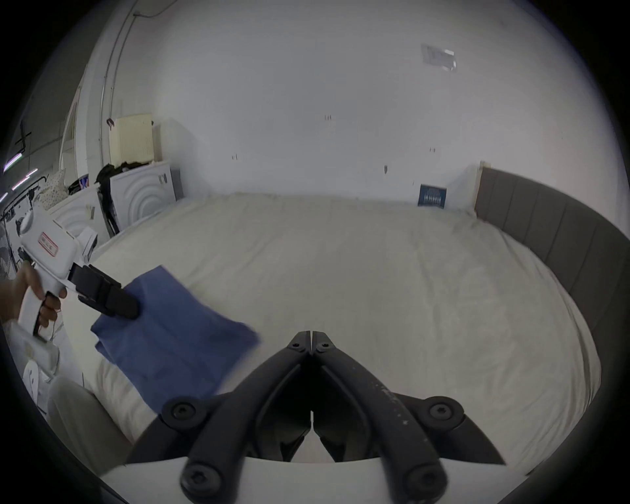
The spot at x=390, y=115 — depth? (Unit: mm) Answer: 788
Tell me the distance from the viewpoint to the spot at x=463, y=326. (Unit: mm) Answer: 248
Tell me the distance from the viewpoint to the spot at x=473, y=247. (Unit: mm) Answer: 465
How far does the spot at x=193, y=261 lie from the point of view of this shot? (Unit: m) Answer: 0.434
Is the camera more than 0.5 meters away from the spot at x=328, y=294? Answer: no
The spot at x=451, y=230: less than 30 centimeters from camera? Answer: no
